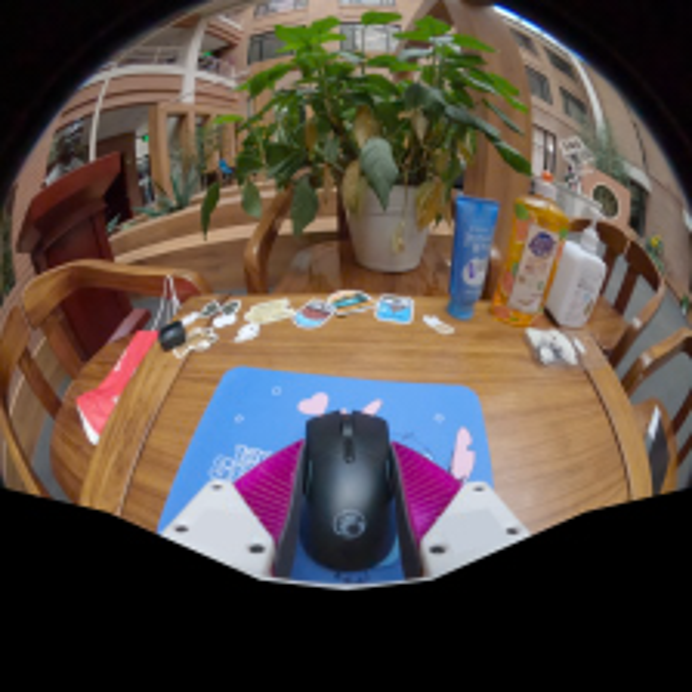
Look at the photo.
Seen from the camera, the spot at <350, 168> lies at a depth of 54.4 centimetres.
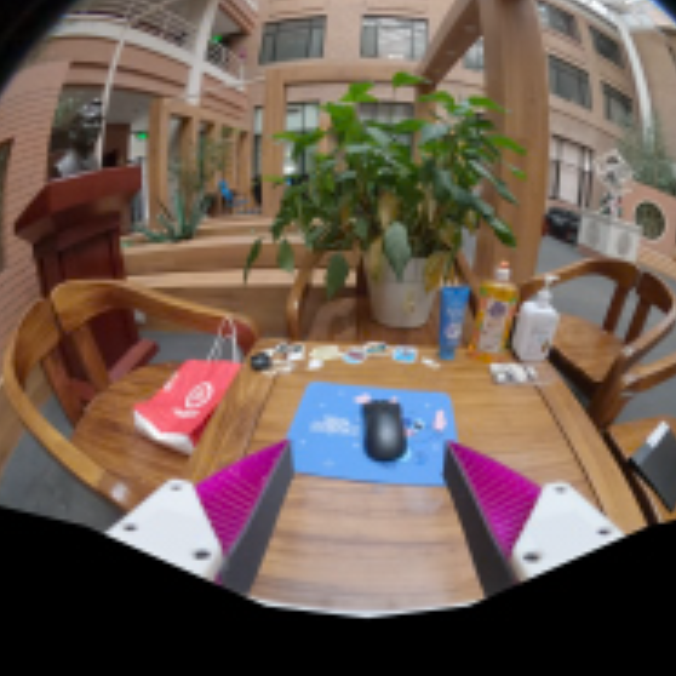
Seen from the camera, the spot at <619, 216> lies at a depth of 438.0 centimetres.
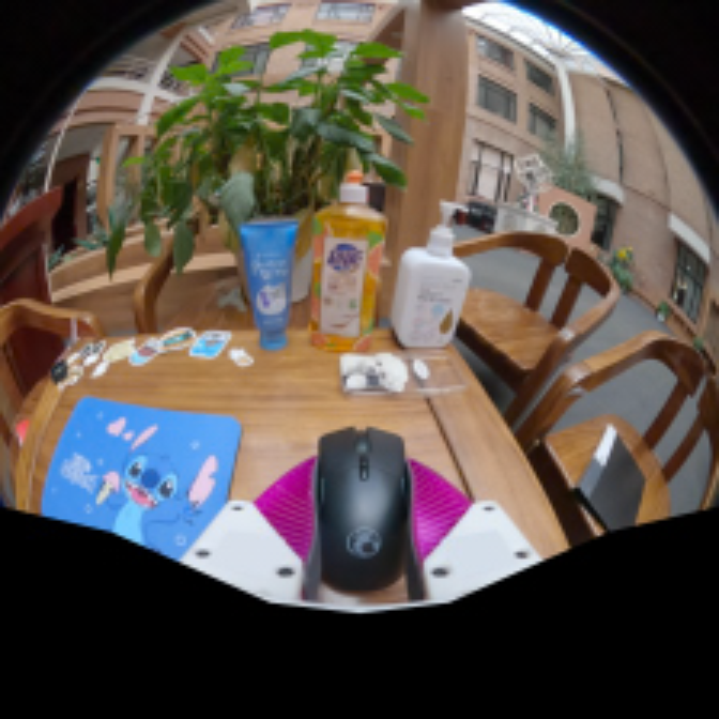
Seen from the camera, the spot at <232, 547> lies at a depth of 7.1 centimetres.
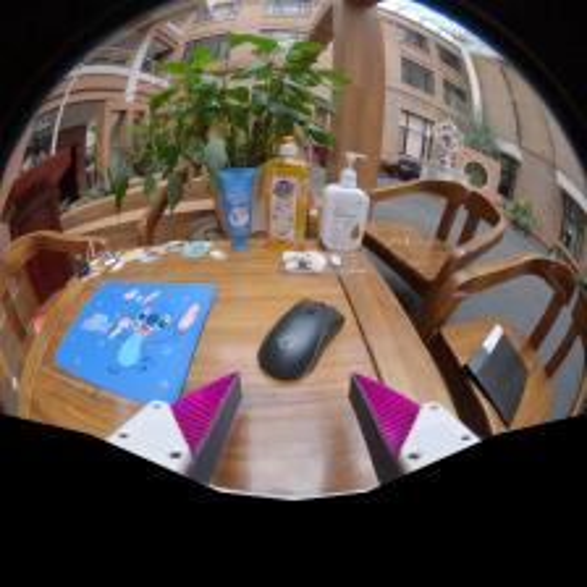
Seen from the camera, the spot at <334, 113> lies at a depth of 55.8 centimetres.
